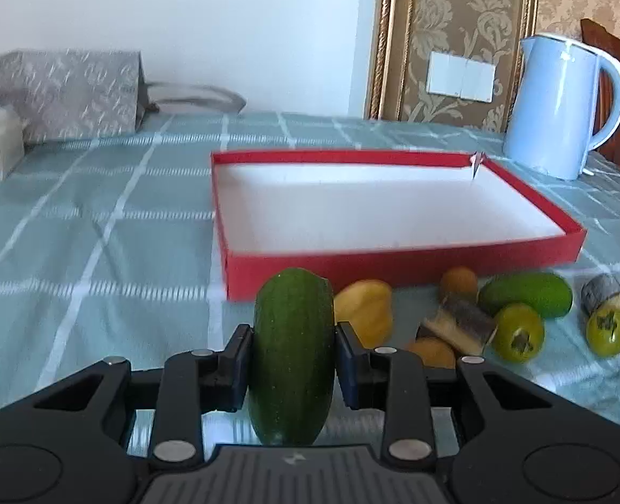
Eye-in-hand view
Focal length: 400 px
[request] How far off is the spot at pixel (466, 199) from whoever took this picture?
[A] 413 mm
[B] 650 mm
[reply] A
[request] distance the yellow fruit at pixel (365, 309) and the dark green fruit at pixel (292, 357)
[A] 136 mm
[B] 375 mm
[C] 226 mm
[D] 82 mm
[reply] D
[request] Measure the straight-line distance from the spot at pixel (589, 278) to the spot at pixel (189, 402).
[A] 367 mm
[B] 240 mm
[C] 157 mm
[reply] A
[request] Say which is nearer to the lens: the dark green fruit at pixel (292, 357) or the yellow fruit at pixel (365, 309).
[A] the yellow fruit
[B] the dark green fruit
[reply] B
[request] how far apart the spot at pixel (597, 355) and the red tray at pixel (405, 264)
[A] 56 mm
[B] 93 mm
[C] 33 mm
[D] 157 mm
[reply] D
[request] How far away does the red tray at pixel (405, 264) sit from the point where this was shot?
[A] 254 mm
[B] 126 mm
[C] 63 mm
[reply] A
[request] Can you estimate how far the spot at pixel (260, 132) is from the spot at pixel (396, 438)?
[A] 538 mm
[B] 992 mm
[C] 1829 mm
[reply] A
